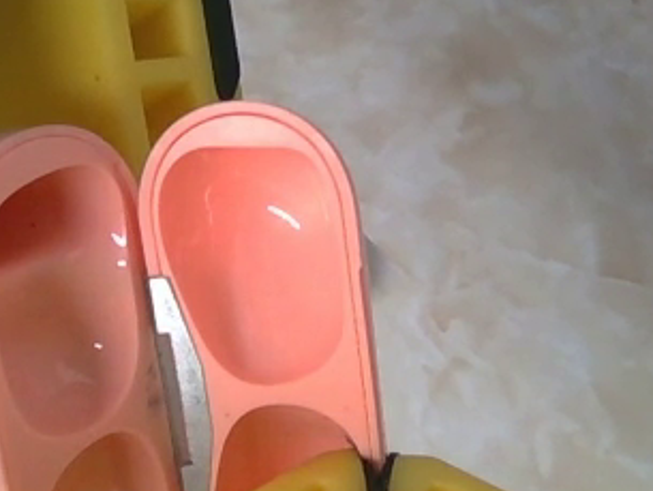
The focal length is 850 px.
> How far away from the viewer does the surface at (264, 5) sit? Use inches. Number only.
17
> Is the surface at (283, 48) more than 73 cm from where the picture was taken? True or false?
False.
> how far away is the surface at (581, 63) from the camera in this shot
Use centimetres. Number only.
42
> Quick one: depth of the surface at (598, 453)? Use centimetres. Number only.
33
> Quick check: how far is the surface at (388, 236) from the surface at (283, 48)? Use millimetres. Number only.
121
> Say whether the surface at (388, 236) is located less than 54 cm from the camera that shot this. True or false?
True.
